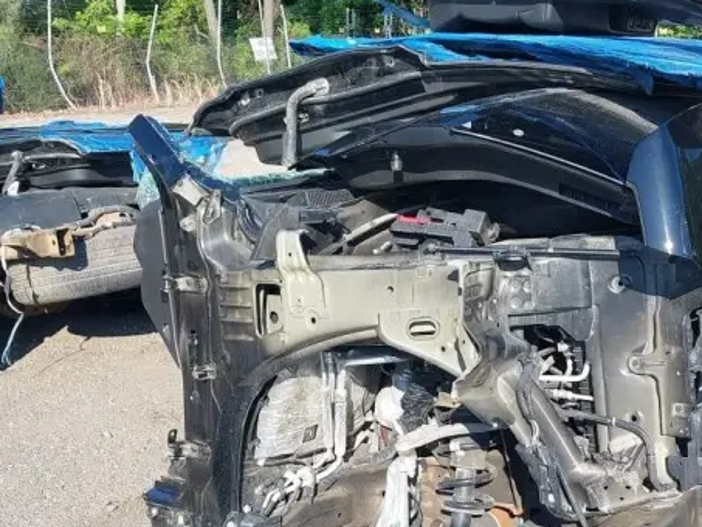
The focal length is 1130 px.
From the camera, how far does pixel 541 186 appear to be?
10.5 ft

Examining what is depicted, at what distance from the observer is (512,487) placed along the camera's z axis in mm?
3590

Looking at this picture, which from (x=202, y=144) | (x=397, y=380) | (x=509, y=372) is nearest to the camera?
(x=509, y=372)

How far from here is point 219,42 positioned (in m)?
27.1

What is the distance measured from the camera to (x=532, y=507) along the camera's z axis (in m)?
3.63

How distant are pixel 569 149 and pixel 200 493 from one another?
1713 millimetres

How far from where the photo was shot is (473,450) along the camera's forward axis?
353 centimetres

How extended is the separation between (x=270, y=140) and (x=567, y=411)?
4.65ft

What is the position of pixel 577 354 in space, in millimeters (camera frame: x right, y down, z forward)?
(651, 261, 3238)

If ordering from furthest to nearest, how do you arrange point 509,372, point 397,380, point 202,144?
1. point 202,144
2. point 397,380
3. point 509,372

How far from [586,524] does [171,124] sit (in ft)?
14.0

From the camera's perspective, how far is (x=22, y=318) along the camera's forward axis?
262 inches

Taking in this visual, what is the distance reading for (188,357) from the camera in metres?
3.81

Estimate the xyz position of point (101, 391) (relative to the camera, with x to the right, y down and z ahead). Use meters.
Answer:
(-1.35, 0.69, 6.15)

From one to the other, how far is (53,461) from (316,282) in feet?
7.75

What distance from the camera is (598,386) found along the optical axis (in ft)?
10.4

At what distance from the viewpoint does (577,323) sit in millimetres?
3169

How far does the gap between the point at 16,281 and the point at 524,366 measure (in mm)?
3671

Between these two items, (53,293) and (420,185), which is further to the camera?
(53,293)

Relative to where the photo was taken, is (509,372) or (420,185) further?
(420,185)

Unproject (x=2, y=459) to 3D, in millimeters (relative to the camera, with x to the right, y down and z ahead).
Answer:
(-1615, 910, 5276)

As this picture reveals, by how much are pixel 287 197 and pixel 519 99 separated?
46.2 inches
